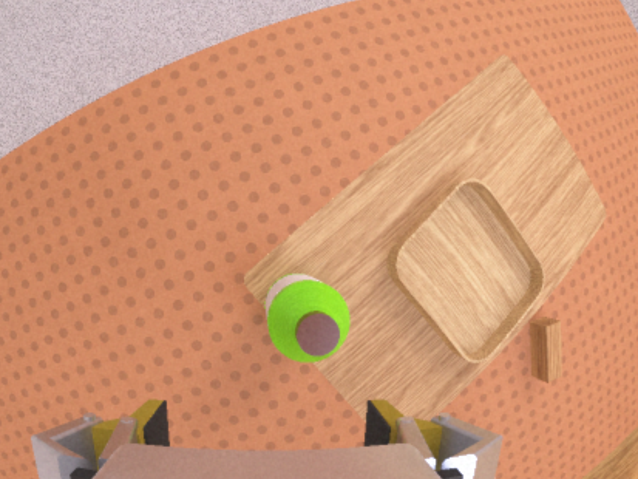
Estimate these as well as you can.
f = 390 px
Which is more close to camera, the tray at x=468, y=269 or the bottle at x=312, y=325? Answer in a sentence.
=> The closer one is the bottle.
Let me check the distance from the bottle at x=312, y=325 to the tray at x=468, y=269. Answer in mm. Answer in a sentence.
=> It comes to 258mm.
Tell me the depth offset from the surface at x=328, y=122 to the surface at x=16, y=135. Answer in mm. Answer in a sentence.
=> That's about 661mm.
what depth is the surface at x=397, y=22 at
Answer in mm. Answer in a sentence.
=> It's 440mm away.
If you stretched a string from the block at x=546, y=348 straight to the surface at x=326, y=393, how long would it be in mm? Answer in a sentence.
=> My estimate is 286mm.
